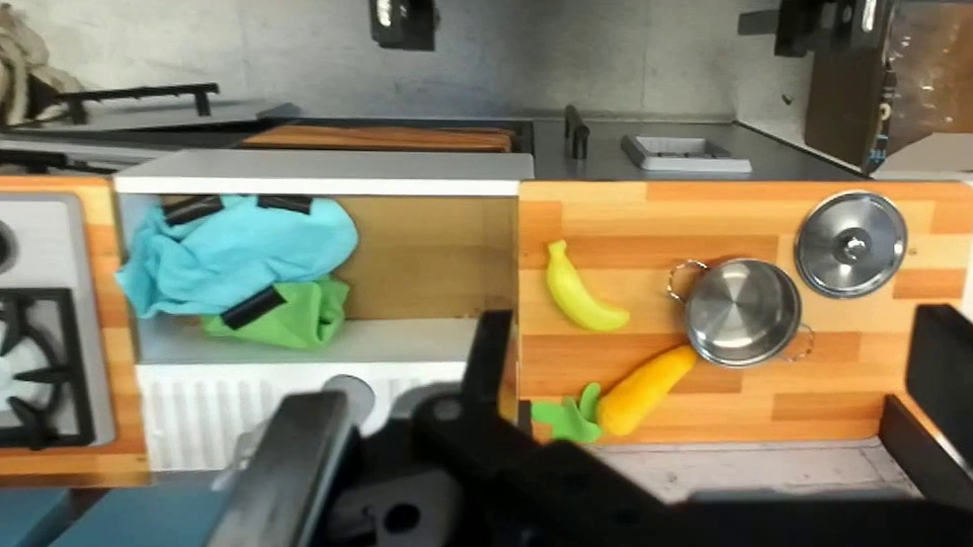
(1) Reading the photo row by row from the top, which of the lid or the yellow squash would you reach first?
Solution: the lid
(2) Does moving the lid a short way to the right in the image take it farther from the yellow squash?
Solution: yes
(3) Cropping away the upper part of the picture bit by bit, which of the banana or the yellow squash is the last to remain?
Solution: the yellow squash
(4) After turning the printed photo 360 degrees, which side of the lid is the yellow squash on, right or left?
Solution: left
